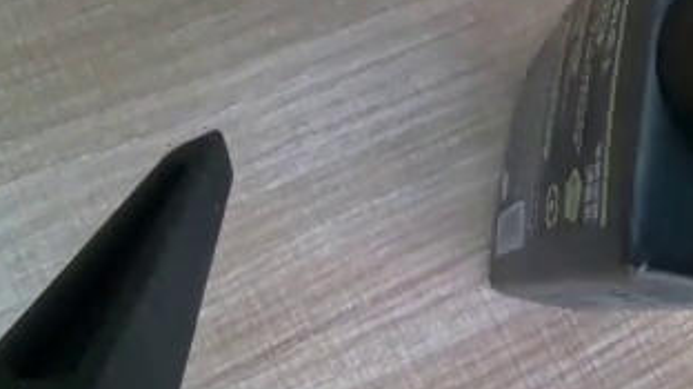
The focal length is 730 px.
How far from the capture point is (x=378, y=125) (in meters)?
0.204

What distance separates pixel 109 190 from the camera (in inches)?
7.88

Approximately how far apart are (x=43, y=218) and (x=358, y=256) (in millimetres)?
81

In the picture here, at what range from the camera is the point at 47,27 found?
0.206 metres

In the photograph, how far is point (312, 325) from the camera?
0.641ft

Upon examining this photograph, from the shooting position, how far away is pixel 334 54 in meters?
0.206

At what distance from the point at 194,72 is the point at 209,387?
0.084 metres

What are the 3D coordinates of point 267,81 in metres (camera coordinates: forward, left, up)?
(0.205, 0.021, 0.031)

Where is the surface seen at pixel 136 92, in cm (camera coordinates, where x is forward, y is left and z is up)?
(20.4, 5.5, 2.8)

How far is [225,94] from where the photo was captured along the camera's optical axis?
20.4cm

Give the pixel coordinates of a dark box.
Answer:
(609, 56)

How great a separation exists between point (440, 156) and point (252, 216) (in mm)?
54

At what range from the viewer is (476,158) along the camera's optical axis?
0.202 meters

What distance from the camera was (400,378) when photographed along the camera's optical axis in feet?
0.633
